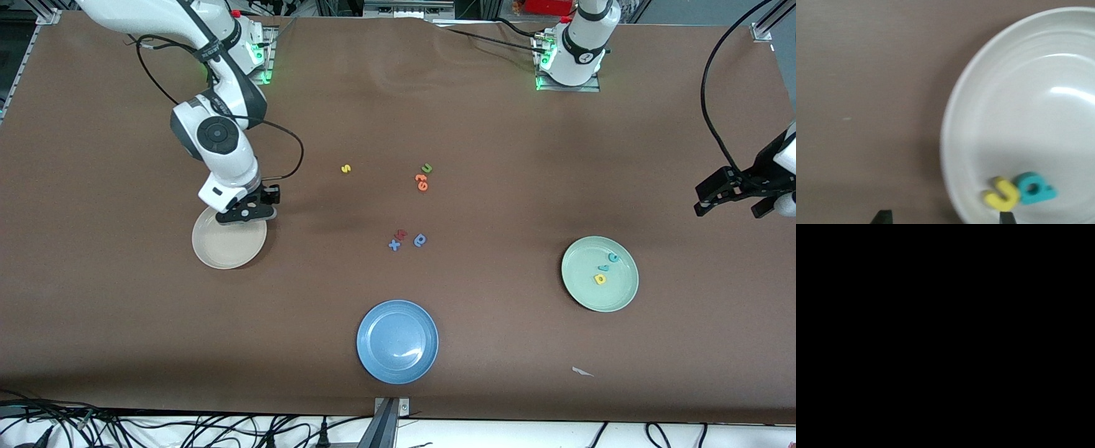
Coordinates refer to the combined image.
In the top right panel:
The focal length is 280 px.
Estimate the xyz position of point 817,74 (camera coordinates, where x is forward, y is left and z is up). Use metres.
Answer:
(0.212, 0.094, 0.027)

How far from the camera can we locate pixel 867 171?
0.723 feet

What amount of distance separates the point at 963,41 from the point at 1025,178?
0.392 feet

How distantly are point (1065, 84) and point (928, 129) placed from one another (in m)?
0.12

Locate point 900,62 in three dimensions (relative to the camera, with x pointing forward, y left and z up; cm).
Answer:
(21.4, 3.3, 3.7)

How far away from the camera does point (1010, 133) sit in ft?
0.72

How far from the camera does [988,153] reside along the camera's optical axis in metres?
0.22

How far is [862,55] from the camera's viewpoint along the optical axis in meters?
0.21

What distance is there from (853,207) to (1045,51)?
193 mm

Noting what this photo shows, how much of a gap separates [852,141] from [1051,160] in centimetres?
16.0

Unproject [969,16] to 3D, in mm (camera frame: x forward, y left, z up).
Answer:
(214, -18, 72)

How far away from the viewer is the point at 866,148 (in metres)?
0.22

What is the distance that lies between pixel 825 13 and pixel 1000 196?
0.631ft

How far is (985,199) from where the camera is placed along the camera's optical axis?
218mm

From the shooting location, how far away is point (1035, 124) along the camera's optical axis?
0.723 feet

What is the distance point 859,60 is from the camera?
0.697 feet

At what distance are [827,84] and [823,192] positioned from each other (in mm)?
83

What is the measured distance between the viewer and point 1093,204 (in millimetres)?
230
